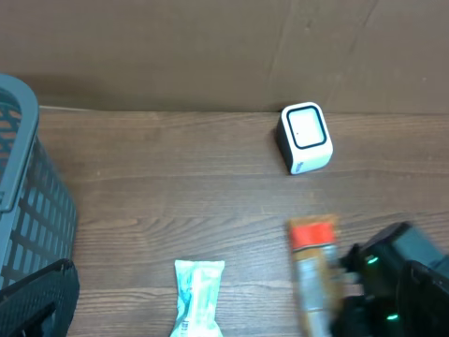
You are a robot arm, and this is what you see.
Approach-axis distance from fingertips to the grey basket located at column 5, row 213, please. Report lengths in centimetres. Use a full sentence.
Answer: The along-axis distance from the fingertips to the grey basket located at column 5, row 213 works out to 17.7 cm.
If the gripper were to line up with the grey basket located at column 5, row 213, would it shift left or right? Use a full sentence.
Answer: The side of the gripper that the grey basket located at column 5, row 213 is on is the left.
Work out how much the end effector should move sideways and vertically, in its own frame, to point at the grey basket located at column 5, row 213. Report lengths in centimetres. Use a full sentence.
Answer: The gripper should go 22.8 cm to the left and 9.8 cm down.
